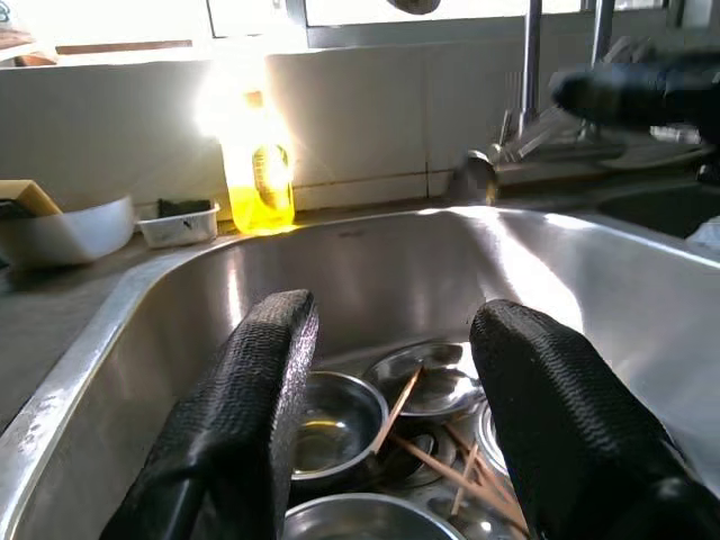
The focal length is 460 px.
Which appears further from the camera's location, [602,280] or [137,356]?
[602,280]

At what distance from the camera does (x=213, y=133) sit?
542mm

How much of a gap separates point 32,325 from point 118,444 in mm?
132

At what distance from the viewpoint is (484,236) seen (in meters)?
0.556

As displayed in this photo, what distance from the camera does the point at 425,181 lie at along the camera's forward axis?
0.620 meters

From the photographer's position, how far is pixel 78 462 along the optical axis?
0.725 feet

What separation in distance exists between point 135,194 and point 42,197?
0.132m

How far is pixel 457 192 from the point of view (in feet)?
2.039

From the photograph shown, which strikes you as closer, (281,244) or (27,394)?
(27,394)

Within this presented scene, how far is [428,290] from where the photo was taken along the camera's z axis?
590mm

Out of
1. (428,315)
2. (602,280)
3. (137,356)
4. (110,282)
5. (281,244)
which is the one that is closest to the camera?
(137,356)

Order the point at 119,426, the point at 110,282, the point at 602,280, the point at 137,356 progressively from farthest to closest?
the point at 602,280 → the point at 110,282 → the point at 137,356 → the point at 119,426

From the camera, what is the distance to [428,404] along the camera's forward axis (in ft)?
1.702

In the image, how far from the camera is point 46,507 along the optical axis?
7.34 inches

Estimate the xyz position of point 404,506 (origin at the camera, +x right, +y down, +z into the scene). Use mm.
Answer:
(30, 193, 365)

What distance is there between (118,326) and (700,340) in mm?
450

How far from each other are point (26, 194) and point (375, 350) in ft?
1.328

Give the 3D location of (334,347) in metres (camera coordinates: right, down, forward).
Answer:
(-0.040, 0.101, 0.581)

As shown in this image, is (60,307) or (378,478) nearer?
(60,307)

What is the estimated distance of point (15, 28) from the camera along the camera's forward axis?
0.700 m

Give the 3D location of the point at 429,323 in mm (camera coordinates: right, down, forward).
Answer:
(82, 73, 600)

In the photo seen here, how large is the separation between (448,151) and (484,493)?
0.414 m

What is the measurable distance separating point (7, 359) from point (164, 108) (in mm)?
336
